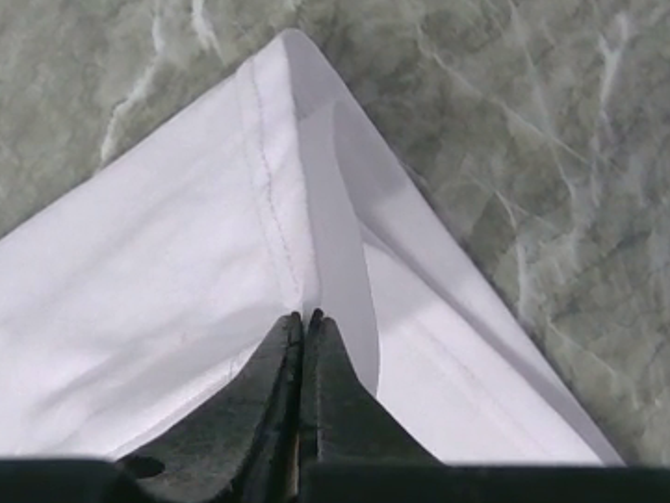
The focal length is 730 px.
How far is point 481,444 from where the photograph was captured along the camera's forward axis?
242 mm

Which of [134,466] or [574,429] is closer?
[134,466]

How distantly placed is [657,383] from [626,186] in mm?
65

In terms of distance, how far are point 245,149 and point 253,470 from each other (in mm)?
173

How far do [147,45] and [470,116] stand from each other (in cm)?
10.9

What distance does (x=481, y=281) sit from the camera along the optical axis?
0.776 feet

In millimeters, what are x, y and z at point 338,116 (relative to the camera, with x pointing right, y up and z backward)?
(1, 43, -232)

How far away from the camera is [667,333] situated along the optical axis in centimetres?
23.1

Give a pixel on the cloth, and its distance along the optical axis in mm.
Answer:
(114, 307), 254 mm

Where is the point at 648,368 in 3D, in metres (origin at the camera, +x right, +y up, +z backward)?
(0.101, -0.038, -0.234)

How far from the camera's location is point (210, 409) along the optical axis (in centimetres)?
9.5

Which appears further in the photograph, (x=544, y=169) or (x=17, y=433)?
(x=17, y=433)

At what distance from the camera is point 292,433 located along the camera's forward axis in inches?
3.44

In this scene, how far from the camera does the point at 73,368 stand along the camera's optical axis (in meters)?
0.260

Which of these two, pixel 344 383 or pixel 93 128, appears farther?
pixel 93 128

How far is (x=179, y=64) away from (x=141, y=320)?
88 millimetres

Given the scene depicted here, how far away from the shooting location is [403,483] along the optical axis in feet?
0.110

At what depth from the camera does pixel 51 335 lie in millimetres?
261
